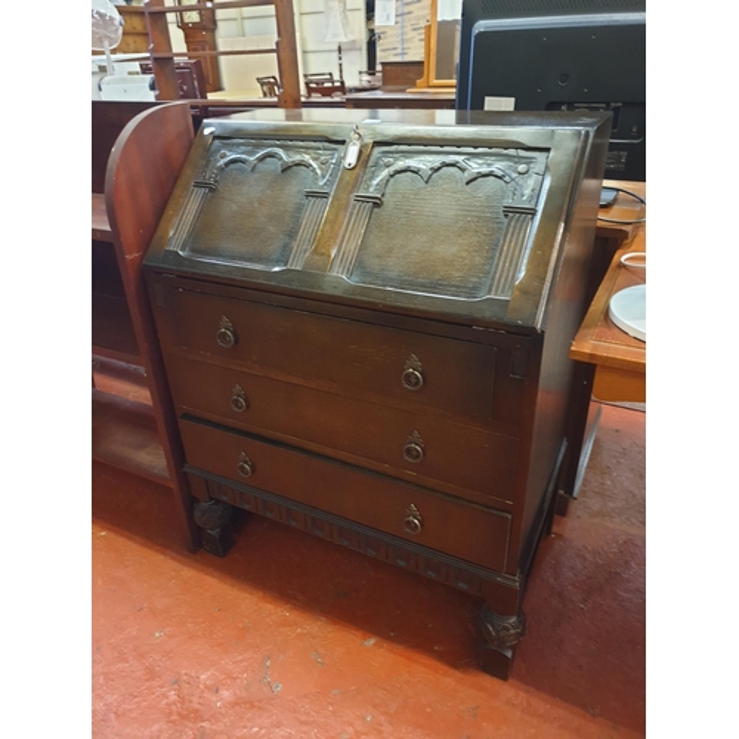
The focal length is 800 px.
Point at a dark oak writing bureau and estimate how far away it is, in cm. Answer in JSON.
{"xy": [380, 331], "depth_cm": 136.8}
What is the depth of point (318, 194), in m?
1.45
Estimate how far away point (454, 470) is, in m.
1.43
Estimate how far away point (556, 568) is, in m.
1.83
